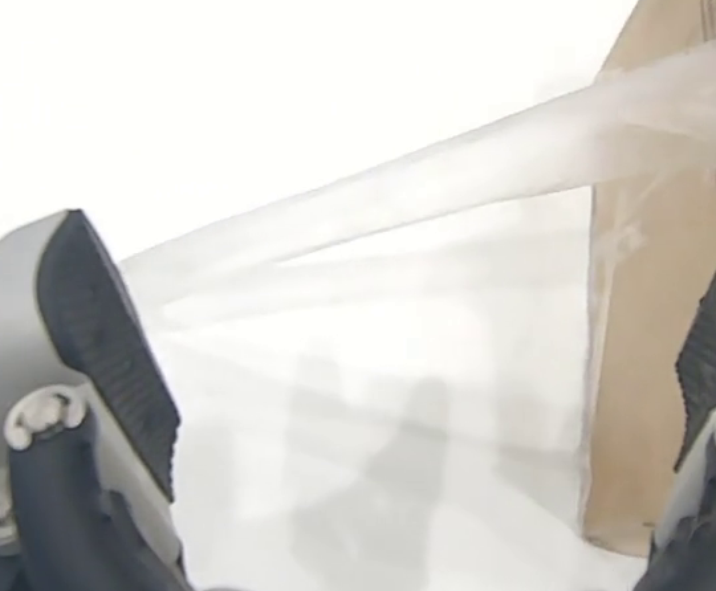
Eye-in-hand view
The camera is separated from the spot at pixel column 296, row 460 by 9.6 in.
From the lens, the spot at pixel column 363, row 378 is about 10.1 in away.
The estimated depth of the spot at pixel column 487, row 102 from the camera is 12.4 in.
